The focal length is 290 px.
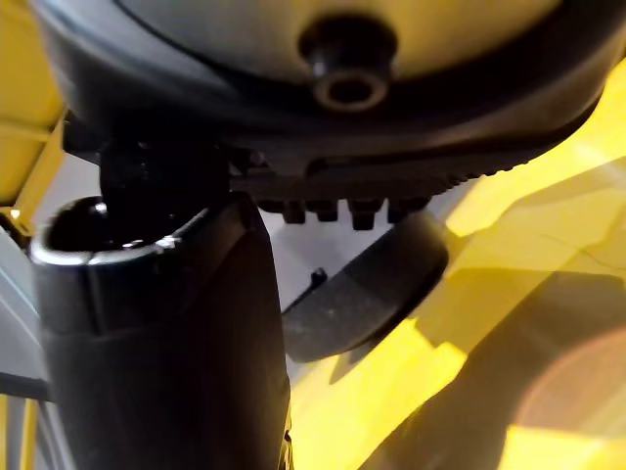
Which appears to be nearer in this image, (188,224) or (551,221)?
(188,224)

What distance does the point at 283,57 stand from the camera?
50mm

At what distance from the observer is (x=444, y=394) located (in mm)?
81

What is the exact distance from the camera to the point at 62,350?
0.143ft

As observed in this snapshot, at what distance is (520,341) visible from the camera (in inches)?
4.03

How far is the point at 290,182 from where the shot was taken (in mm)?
72

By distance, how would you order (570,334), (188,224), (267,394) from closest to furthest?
1. (188,224)
2. (267,394)
3. (570,334)

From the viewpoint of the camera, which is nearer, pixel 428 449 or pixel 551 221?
pixel 428 449

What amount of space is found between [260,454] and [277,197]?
0.060 metres

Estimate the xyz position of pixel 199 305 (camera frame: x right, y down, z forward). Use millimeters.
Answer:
(-19, 10, 47)

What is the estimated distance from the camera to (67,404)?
45 mm

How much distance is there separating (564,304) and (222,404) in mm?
111

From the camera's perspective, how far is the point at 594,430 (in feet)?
0.255

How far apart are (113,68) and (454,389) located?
0.104 metres

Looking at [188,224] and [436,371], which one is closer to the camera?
[188,224]

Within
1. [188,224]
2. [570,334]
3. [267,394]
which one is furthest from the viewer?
[570,334]

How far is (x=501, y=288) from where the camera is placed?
11.7cm

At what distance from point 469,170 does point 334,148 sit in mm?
36

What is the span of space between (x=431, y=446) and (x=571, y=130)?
0.084m

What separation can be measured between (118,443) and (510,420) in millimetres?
106

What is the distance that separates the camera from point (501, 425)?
9.4 centimetres

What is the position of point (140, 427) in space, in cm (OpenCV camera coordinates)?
(-2.9, 3.0, 4.7)

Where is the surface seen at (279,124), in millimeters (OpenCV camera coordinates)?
(-7, -22, 56)
